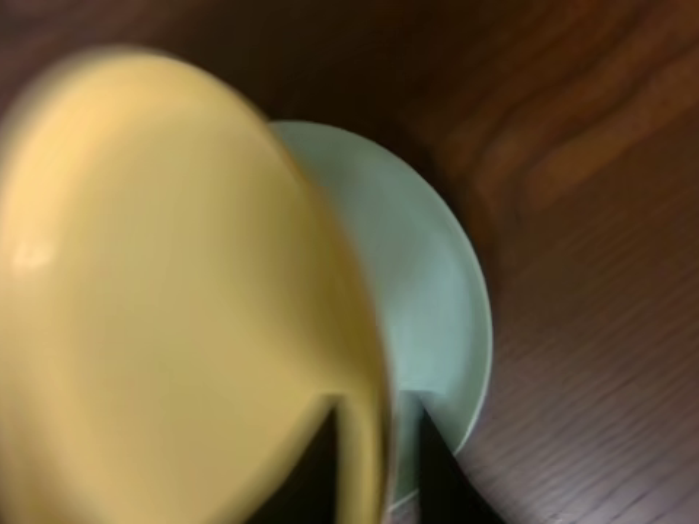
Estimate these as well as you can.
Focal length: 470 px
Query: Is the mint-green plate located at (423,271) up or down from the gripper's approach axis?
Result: down
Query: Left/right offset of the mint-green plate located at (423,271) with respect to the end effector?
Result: 0.9 in to the right
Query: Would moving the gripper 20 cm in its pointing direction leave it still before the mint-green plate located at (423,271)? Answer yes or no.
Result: no
